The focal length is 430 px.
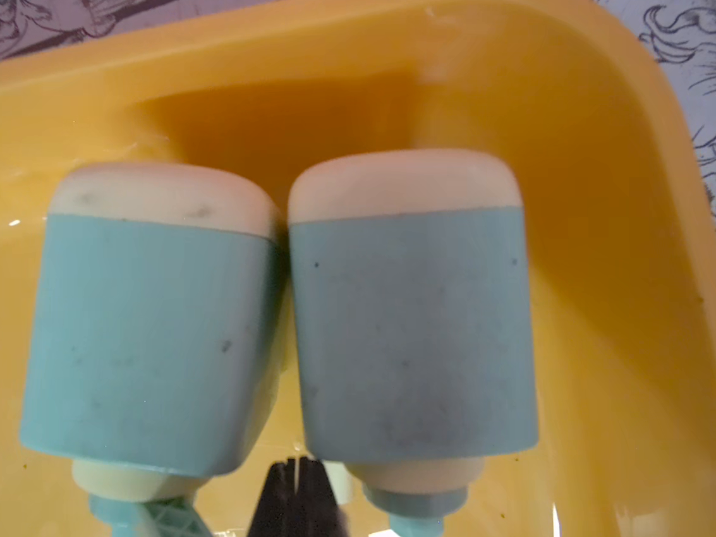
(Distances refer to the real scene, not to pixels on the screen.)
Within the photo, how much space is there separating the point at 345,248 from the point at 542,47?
73 mm

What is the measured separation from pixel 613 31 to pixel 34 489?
24.4cm

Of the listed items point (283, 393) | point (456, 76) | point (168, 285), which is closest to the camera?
point (168, 285)

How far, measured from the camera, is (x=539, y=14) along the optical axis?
0.354 feet

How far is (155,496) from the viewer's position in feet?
0.304

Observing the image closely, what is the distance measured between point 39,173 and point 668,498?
0.226 metres

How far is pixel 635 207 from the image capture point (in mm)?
122

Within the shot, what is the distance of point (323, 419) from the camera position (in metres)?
0.095

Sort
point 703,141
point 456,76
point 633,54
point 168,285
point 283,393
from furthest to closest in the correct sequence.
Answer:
point 703,141, point 283,393, point 456,76, point 633,54, point 168,285

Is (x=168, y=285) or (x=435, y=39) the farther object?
(x=435, y=39)

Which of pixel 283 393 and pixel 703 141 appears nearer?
pixel 283 393

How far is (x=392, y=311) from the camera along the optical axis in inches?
3.69

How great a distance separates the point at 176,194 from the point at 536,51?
9.8 centimetres

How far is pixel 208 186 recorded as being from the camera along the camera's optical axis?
0.091 metres

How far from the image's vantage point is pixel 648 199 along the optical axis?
11.7 centimetres

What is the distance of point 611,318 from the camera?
141 mm

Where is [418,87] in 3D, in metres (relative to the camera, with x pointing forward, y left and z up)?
(0.143, -0.019, 0.056)

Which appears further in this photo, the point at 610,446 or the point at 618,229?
the point at 610,446

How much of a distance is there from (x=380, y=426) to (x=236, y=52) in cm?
9.1

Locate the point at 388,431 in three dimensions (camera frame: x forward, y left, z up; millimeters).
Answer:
(94, -5, -32)

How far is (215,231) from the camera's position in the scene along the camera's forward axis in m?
0.090

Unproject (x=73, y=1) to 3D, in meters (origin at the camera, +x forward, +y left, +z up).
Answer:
(0.164, 0.124, 0.109)
